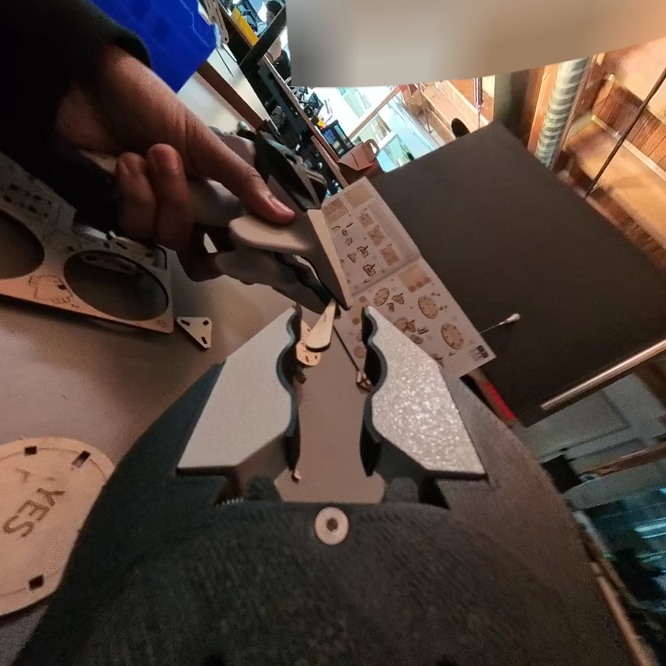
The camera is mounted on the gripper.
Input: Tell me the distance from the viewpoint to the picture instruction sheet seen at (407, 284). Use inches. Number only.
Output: 16.6
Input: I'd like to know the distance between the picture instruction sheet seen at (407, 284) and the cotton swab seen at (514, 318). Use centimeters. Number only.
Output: 15.8
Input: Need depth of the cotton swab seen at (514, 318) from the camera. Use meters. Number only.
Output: 0.399
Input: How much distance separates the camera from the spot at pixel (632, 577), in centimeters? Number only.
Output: 359.7
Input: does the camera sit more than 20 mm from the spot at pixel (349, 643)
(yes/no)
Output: yes
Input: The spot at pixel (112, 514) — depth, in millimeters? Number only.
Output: 55
